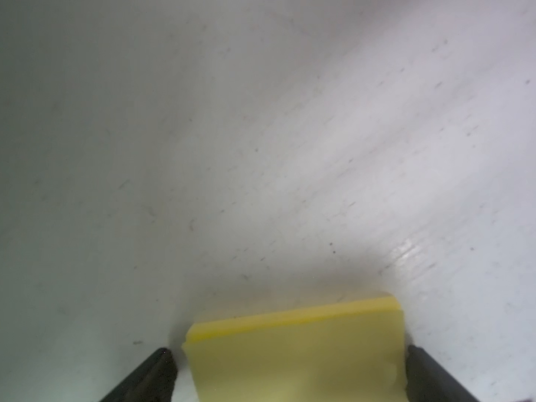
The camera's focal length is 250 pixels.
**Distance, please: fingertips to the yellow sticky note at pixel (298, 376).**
1.2 cm

